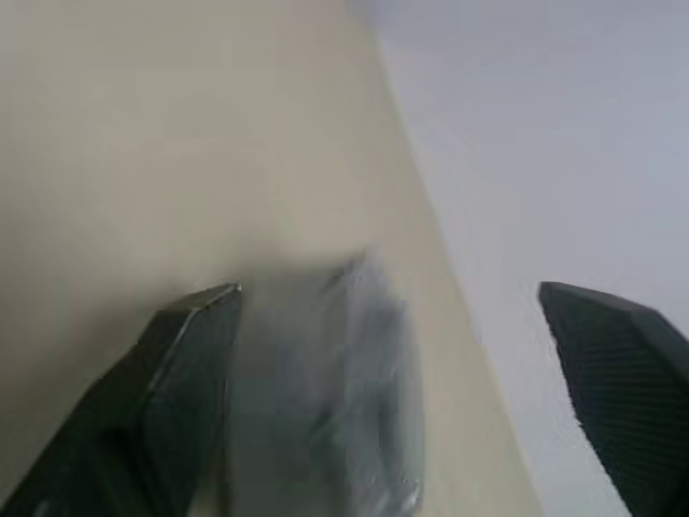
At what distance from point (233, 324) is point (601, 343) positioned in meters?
0.073

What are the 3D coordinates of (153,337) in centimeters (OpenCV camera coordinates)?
(-3.0, 1.2, 6.7)

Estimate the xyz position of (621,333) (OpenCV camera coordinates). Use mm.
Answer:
(47, 12, 72)

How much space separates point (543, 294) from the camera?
105 millimetres

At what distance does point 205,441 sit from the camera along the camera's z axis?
7.6 cm

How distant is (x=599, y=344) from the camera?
0.077 m

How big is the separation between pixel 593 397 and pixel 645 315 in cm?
1.9

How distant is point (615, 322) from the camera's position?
0.074m

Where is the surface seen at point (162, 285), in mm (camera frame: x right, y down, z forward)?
(-49, 6, 113)

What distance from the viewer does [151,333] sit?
6.8cm

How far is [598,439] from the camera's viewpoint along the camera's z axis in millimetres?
80

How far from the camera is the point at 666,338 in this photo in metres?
0.069

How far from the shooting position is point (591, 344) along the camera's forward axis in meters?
0.080

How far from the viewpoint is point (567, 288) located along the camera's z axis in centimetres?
9.5
